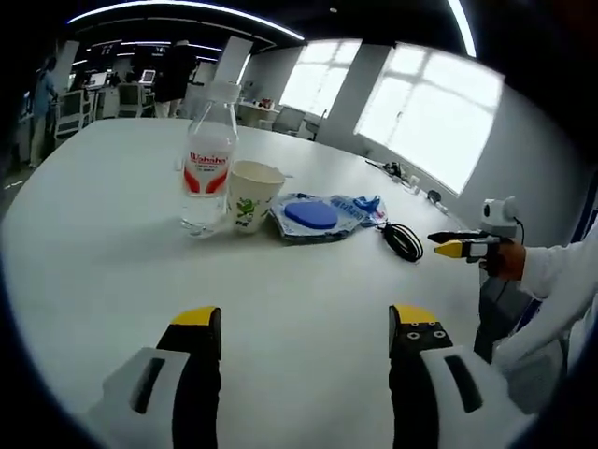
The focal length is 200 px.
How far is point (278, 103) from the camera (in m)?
4.070
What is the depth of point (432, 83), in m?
1.653
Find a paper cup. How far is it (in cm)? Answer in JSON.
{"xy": [256, 182], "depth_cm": 21.0}
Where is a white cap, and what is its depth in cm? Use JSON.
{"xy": [220, 91], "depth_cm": 13.8}
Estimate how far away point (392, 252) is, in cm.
36.8
